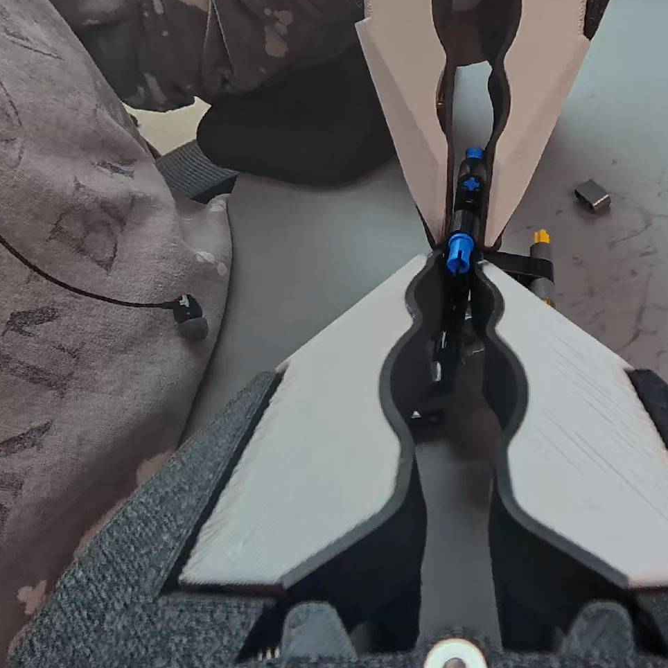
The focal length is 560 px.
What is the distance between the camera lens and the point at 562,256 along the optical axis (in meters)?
0.209

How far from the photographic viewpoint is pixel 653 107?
22.2 centimetres

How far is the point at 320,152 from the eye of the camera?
31.3cm

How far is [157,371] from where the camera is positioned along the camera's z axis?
268 mm

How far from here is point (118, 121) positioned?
326 millimetres

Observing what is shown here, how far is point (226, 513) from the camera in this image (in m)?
0.076
